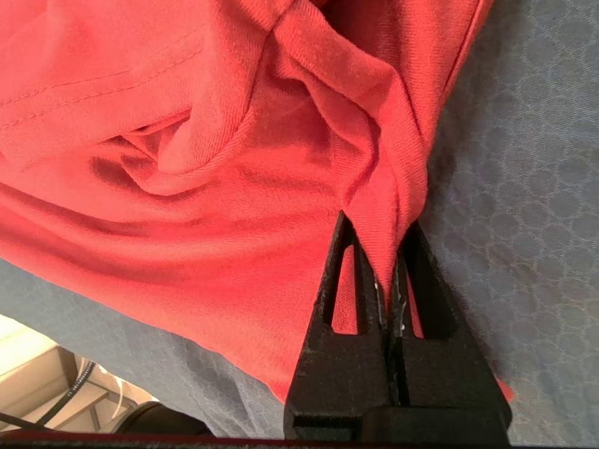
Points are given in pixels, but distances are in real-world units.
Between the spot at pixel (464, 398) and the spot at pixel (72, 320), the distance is 11.0 inches.
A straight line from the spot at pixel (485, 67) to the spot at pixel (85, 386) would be 72.1 inches long.
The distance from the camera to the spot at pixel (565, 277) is 4.1 inches.
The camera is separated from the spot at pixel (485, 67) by 3.9 inches.
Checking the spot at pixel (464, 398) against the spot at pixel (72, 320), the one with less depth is the spot at pixel (464, 398).
